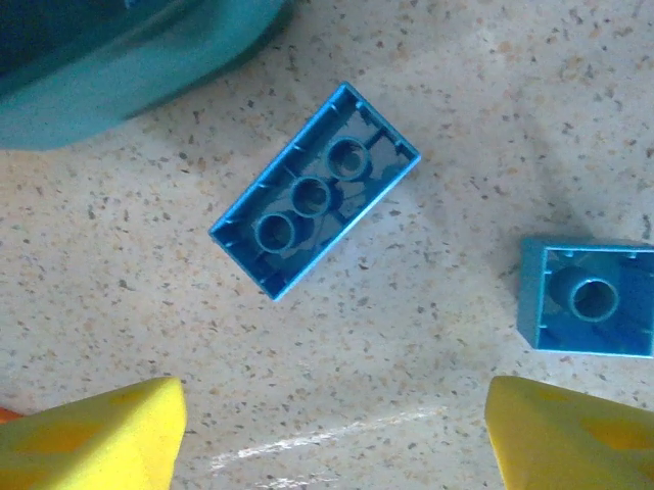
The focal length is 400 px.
1. Which one is more distant from the lens: the spot at (530, 18) or the teal tub @ (134, 52)? Use a full sentence.
Of the spot at (530, 18) and the teal tub @ (134, 52), the one sitting further away is the spot at (530, 18).
2. How far does the camera sit from the spot at (149, 437)? Round it. Use a full sentence.
The depth of the spot at (149, 437) is 8 centimetres.
3. Roughly how far is the spot at (530, 18) from the teal tub @ (134, 52) in the actual scene? Round it. Use a full sentence.
The teal tub @ (134, 52) lies at a distance from the spot at (530, 18) of about 12 centimetres.
4. Depth to the spot at (387, 134), please. Round it. Use a full sentence.
From where the picture was taken, the spot at (387, 134) is about 13 centimetres away.
5. What's the depth to the spot at (519, 227)? Round it. Use a full sentence.
The spot at (519, 227) sits 13 centimetres from the camera.
6. Tell me how far into the scene the spot at (171, 76) sits, measured from the camera. Round it. Use a full sentence.
In camera coordinates, the spot at (171, 76) has a depth of 11 centimetres.
7. So how far away from us is the spot at (461, 111) in this picture? Round it. Use a full sentence.
The picture puts the spot at (461, 111) at a depth of 13 centimetres.
